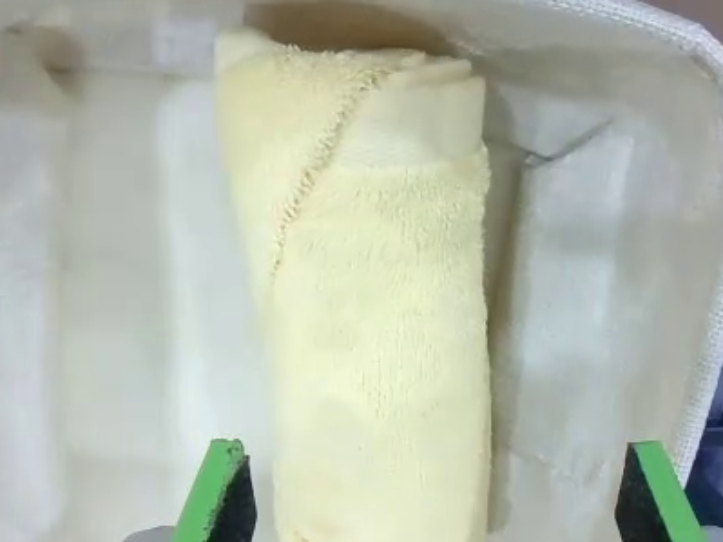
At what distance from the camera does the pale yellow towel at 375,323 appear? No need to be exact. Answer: 0.18 metres.
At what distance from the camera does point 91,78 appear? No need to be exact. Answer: 0.22 metres.
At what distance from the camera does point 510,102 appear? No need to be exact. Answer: 0.22 metres.
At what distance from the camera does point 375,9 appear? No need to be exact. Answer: 0.15 metres.
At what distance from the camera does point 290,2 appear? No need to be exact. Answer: 0.15 metres.
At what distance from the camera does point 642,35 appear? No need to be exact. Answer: 0.13 metres.
